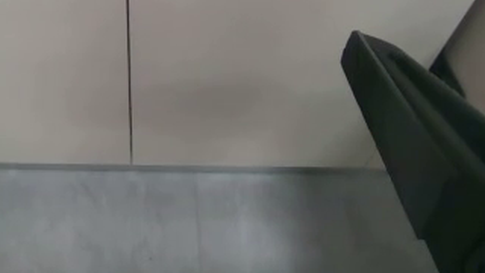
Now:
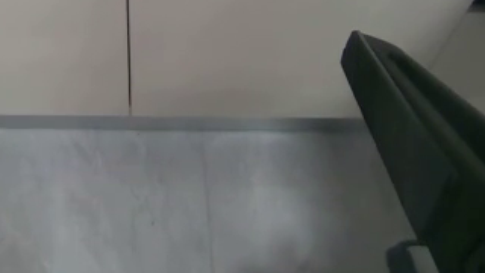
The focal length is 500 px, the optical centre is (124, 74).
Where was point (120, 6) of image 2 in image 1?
[123, 83]
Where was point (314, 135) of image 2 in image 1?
[296, 177]
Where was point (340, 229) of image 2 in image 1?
[315, 264]
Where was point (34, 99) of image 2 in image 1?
[47, 151]
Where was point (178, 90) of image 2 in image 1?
[173, 144]
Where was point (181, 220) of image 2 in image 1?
[175, 255]
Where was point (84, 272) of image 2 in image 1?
out of view
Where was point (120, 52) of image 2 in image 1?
[123, 116]
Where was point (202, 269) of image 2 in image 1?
out of view
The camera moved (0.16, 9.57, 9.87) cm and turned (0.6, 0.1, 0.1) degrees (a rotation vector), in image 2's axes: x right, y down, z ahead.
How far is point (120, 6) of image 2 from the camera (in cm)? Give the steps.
Match in image 1: (123, 83)
Lens distortion: small
Corrected for the turn = (123, 83) rotated by (-0.6, -0.1, -0.1) degrees = (122, 88)
Parallax in y = 88 − 6 = 82 px
Pixels from centre = 88 − 74 = 14 px
Depth = (focal length × move down − pixels from centre × move ahead) ÷ parallax = (500 × 9.57 − 14 × 9.87) ÷ 82 = (4785 − 138.18) ÷ 82 = 4646.82 ÷ 82 = 56.7 cm
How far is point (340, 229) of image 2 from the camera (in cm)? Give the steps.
Match in image 1: (315, 264)
Lens distortion: small
Corrected for the turn = (315, 264) rotated by (-0.6, -0.1, -0.1) degrees = (315, 270)
Parallax in y = 270 − 229 = 41 px
Pixels from centre = 270 − 74 = 196 px
Depth = (focal length × move down − pixels from centre × move ahead) ÷ parallax = (500 × 9.57 − 196 × 9.87) ÷ 41 = (4785 − 1934.52) ÷ 41 = 2850.48 ÷ 41 = 69.5 cm
